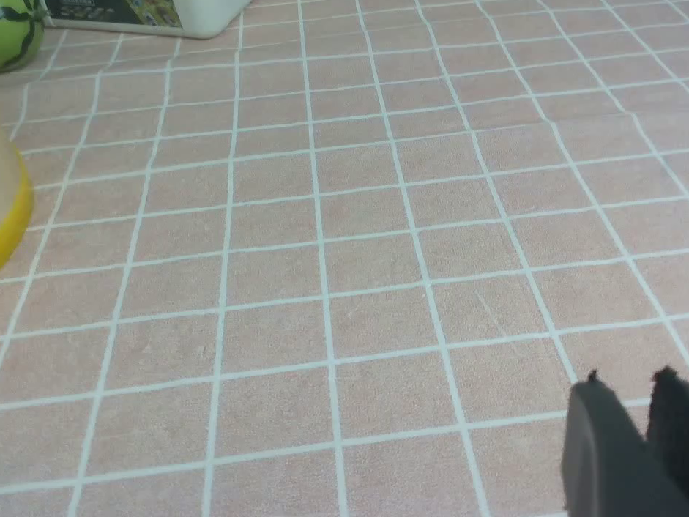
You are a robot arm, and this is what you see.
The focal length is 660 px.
Nearer to camera: point (x=17, y=51), or point (x=292, y=402)? Answer: point (x=292, y=402)
Distance of point (x=531, y=227) from camera < 20 centimeters? Answer: No.
depth check: point (x=202, y=496) vs point (x=236, y=291), which is farther Answer: point (x=236, y=291)
